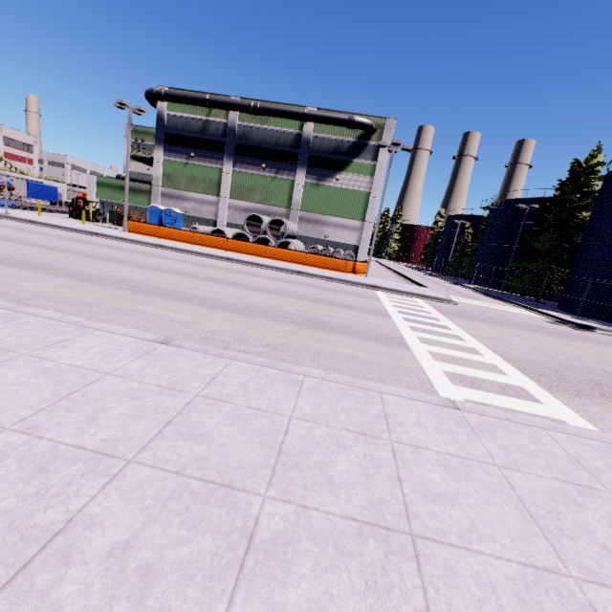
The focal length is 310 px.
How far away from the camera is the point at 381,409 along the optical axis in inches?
174

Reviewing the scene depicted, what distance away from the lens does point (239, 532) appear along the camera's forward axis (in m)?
2.28

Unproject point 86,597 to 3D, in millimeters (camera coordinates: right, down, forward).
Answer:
(-1257, 1668, 1753)

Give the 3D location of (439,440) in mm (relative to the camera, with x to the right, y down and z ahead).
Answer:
(1707, 1719, 3916)

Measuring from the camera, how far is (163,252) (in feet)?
63.5

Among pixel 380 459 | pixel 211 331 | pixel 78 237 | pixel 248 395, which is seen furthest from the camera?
pixel 78 237

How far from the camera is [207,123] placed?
3269cm

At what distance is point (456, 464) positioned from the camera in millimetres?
3506

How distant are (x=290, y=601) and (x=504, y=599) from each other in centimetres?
152

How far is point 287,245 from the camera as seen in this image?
32.1 meters

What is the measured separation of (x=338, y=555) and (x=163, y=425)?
83.7 inches

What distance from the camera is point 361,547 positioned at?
7.65ft

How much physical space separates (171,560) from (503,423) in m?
4.72

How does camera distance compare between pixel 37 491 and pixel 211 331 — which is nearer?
pixel 37 491

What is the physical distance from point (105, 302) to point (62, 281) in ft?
8.02

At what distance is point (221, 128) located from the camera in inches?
1282

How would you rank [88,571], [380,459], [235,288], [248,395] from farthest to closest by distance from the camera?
[235,288]
[248,395]
[380,459]
[88,571]

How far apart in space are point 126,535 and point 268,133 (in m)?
35.9

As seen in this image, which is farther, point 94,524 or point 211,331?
point 211,331

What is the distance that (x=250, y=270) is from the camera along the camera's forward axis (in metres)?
18.6

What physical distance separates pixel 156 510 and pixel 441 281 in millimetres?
43128

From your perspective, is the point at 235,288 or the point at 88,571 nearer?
the point at 88,571

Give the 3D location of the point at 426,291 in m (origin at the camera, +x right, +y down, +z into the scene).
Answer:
(8.68, -1.07, 22.12)
